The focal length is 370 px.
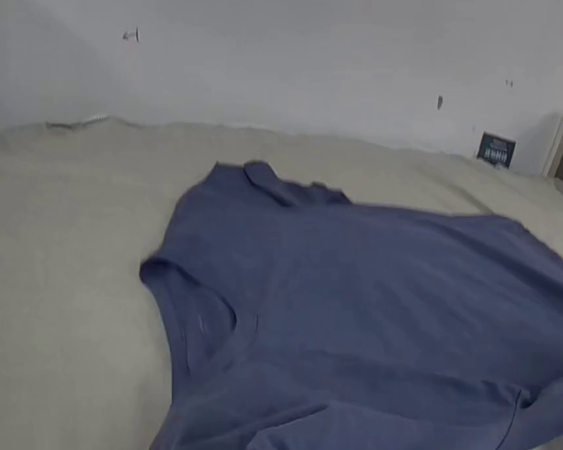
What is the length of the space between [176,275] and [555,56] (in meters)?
1.591

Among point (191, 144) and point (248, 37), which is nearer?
point (191, 144)

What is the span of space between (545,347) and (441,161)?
2.620 ft

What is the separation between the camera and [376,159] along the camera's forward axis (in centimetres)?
89.7

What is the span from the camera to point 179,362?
0.265 meters

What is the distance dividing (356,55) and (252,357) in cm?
106.2

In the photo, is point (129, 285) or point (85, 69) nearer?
point (129, 285)

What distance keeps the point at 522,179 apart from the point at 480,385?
1.088 meters

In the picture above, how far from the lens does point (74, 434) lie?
7.82 inches

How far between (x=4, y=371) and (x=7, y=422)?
53 mm

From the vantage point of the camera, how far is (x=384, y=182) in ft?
2.409

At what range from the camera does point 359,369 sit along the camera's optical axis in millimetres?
274

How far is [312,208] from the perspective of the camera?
49.2 centimetres

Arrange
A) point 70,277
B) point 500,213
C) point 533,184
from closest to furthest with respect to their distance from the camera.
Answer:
point 70,277, point 500,213, point 533,184

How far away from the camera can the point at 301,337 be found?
0.963 feet

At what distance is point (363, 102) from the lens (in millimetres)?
1156

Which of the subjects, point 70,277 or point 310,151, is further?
point 310,151

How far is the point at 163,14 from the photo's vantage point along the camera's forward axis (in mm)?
946

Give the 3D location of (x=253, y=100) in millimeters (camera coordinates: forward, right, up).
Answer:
(1103, -84, 381)

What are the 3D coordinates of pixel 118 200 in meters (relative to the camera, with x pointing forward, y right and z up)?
(0.509, -0.233, 0.044)

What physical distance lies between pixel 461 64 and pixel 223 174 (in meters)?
1.005

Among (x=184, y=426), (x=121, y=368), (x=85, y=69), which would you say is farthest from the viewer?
(x=85, y=69)

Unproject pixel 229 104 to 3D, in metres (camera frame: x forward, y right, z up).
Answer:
(1.098, -0.156, 0.369)
